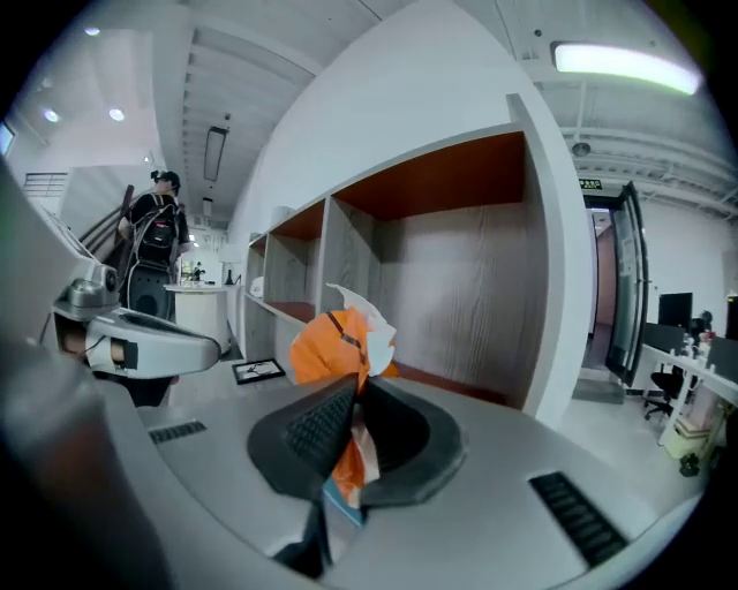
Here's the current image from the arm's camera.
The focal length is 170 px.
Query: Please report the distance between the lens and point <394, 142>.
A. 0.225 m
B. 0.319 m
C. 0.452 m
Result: B
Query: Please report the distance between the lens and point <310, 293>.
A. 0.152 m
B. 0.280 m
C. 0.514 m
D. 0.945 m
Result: C
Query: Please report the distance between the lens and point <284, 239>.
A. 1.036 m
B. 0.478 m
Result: B
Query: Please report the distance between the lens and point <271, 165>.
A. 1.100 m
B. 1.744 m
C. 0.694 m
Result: A
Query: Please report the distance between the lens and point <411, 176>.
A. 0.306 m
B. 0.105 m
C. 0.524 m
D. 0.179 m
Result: D
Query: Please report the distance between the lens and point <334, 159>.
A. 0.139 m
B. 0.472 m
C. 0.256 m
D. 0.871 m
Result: B
